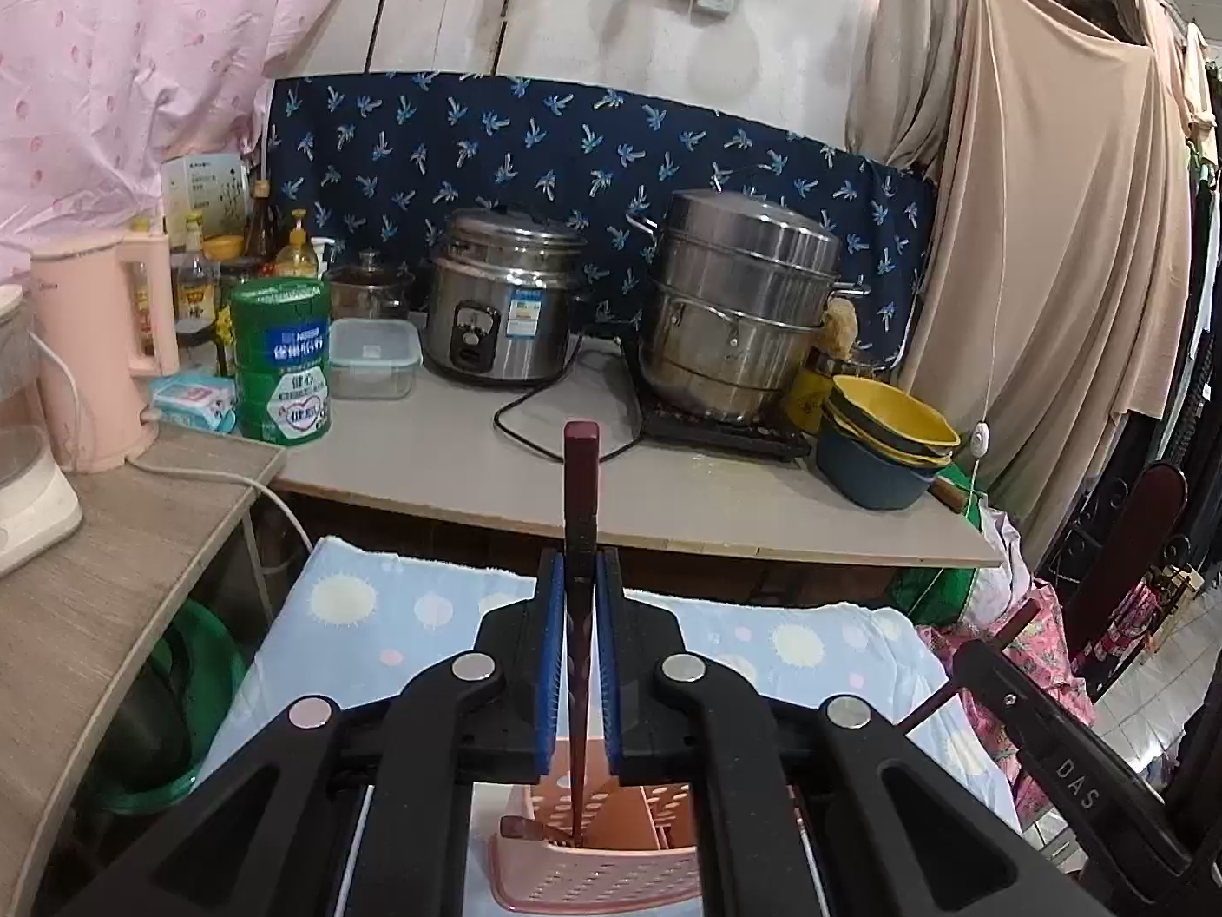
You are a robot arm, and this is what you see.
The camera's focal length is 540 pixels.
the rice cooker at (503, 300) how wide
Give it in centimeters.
22.2 cm
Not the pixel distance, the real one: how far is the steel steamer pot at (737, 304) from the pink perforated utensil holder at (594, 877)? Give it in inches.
26.1 in
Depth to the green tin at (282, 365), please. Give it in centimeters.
53.3 cm
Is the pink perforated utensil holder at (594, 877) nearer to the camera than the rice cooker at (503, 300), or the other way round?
The pink perforated utensil holder
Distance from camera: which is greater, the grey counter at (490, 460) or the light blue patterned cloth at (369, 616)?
The grey counter
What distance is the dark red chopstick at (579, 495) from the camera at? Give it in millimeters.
112 mm
